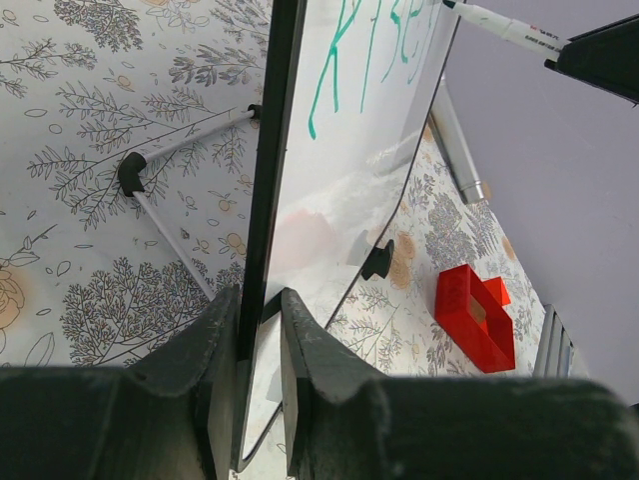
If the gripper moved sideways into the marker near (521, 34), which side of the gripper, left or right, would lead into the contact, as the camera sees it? right
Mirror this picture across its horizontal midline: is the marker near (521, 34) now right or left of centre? right
